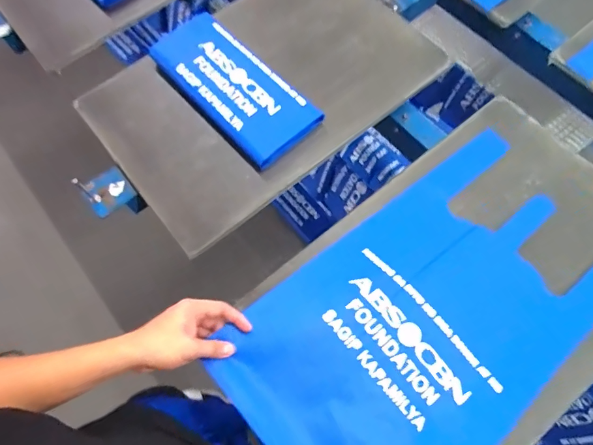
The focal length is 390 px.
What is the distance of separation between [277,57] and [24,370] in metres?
0.655

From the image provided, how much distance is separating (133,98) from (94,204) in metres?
0.211

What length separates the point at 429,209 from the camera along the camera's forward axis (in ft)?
2.020

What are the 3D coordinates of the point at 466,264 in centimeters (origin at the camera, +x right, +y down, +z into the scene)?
(24.6, 6.3, 56.5)

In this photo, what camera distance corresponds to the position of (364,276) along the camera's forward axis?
53.8 centimetres

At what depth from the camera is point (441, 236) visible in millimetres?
591

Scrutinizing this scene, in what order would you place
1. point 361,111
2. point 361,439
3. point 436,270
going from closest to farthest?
1. point 361,439
2. point 436,270
3. point 361,111

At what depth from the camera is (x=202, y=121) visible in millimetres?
685

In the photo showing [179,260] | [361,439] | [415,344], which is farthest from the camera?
[179,260]

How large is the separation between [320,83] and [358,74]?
7.6cm

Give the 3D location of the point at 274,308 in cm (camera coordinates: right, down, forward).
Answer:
(-2.9, 11.3, 50.1)

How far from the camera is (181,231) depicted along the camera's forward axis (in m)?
0.629

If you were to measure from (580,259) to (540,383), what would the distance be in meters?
0.208

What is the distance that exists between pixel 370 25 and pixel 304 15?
13.9cm

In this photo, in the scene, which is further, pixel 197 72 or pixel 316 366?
pixel 197 72

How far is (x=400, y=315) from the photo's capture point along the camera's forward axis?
509 mm

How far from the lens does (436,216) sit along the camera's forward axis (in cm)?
61.1

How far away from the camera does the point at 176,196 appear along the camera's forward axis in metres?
0.652

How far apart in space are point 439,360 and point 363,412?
121 mm

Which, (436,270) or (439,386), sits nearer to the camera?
(439,386)

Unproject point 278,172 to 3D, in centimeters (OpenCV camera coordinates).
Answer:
(-3.0, -8.1, 66.3)

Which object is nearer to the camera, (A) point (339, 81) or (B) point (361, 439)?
(B) point (361, 439)

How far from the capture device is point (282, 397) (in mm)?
463
